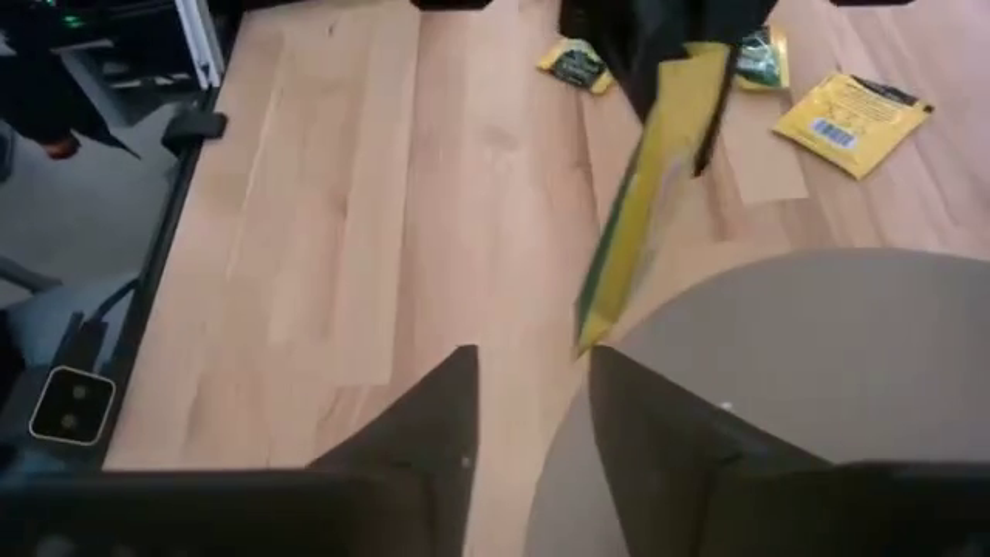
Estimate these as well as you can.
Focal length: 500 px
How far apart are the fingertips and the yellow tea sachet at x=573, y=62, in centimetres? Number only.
35.9
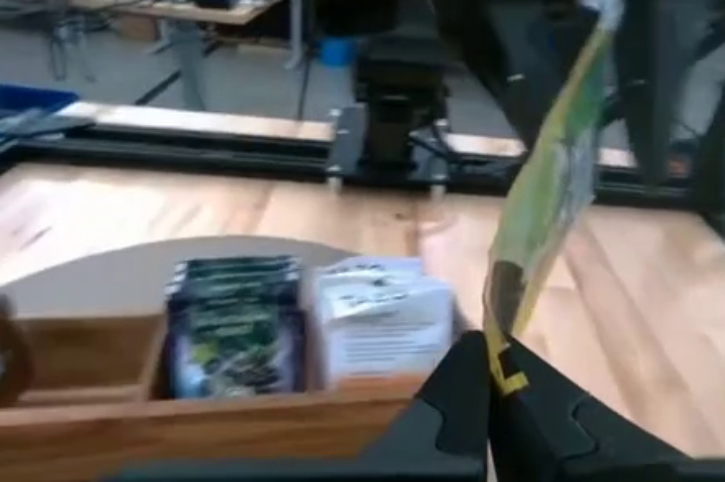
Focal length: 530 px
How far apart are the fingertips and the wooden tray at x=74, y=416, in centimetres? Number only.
21.1
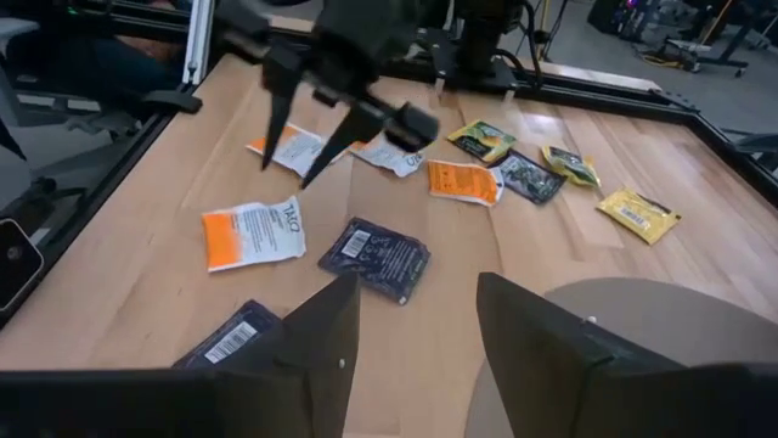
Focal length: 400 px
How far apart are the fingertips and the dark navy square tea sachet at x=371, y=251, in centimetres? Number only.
21.2
